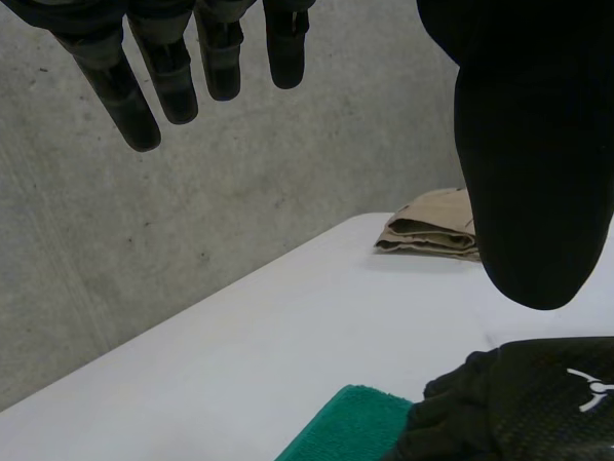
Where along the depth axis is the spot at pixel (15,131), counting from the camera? Measured from the camera, the spot at pixel (15,131) is 54.8 cm away.
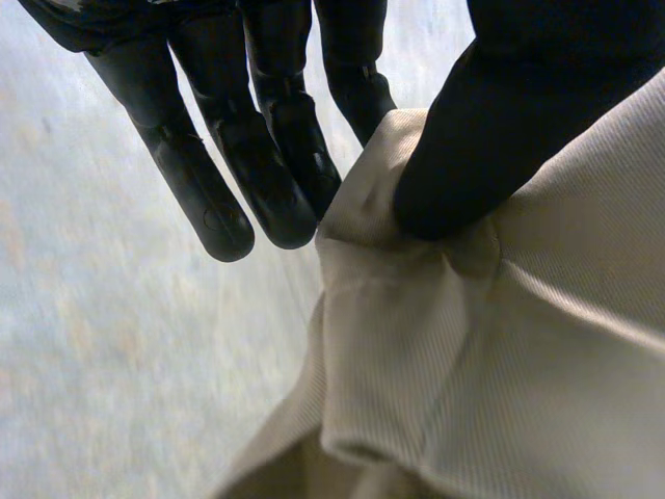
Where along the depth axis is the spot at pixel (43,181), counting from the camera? Measured from the camera, the spot at pixel (43,181) is 56.5 cm away.
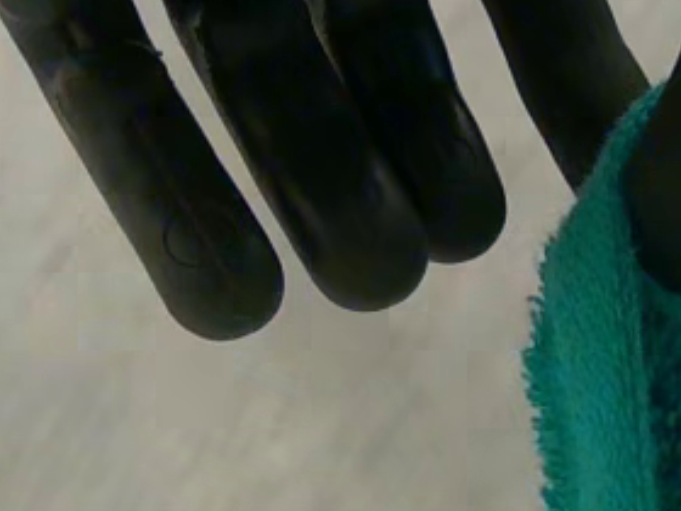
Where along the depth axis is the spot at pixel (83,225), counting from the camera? Measured from the camera, the spot at pixel (83,225) is 69.2 cm away.
